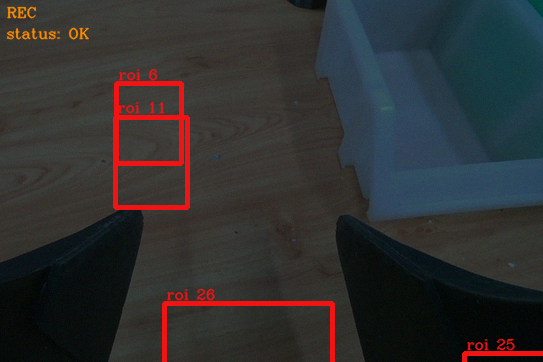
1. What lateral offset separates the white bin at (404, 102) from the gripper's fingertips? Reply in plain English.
For the white bin at (404, 102): 13.2 centimetres right.
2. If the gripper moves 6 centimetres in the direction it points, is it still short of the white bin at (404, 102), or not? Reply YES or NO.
YES
